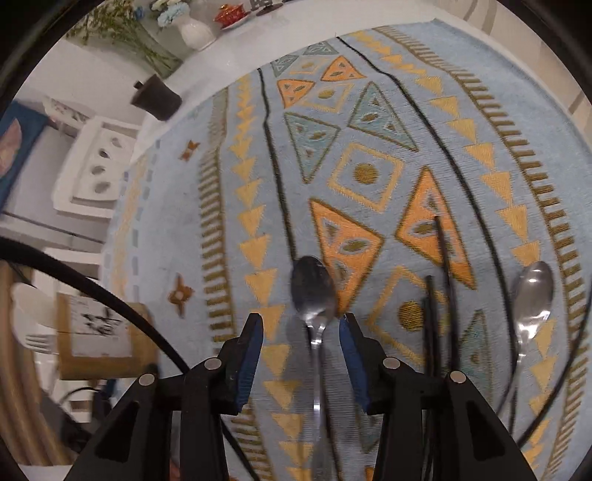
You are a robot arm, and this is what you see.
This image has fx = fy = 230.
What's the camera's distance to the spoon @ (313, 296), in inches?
~5.6 inches
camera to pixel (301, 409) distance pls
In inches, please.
~5.4 inches
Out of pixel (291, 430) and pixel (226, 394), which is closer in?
Pixel (226, 394)
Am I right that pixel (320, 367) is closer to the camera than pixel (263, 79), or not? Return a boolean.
True
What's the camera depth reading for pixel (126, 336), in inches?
~7.1 inches
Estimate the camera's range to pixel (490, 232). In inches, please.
~4.2 inches
